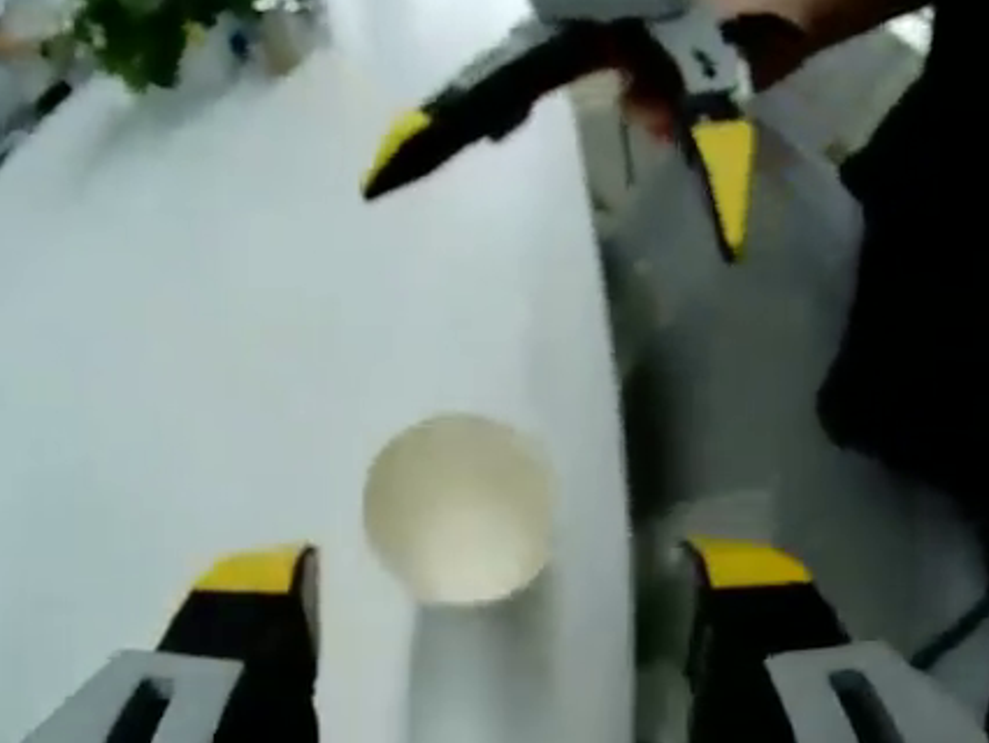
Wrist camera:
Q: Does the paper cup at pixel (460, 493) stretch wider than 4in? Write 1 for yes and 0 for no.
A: 0
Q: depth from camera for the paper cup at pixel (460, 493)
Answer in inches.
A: 6.6
